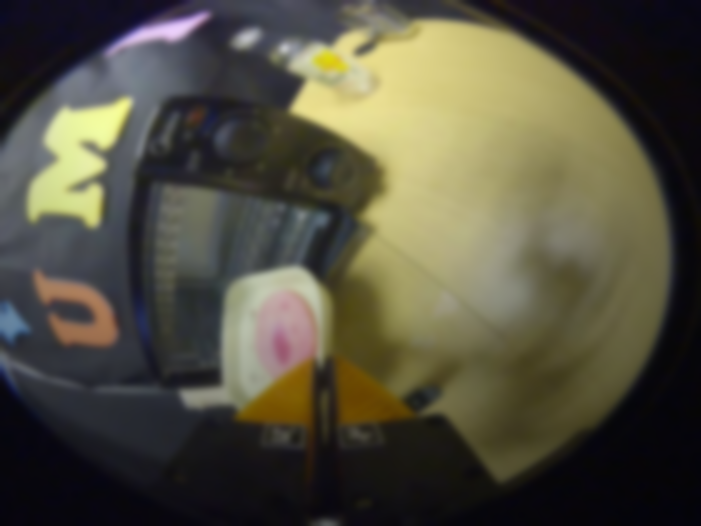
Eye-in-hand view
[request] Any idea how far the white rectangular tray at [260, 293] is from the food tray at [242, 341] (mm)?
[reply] ~69 millimeters
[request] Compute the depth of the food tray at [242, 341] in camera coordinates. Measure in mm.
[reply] ~214 millimeters
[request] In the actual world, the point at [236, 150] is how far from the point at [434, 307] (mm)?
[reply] ~184 millimeters
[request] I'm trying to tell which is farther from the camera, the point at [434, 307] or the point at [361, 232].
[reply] the point at [361, 232]
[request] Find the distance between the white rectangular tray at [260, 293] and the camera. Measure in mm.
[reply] ~206 millimeters
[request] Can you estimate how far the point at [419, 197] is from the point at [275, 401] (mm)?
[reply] ~195 millimeters
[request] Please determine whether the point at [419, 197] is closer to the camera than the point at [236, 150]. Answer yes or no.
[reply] no
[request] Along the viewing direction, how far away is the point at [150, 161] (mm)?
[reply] ~79 millimeters
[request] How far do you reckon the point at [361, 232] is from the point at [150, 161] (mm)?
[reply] ~191 millimeters
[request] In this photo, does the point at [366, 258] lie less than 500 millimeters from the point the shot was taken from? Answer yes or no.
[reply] yes
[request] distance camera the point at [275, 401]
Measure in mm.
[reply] ~83 millimeters
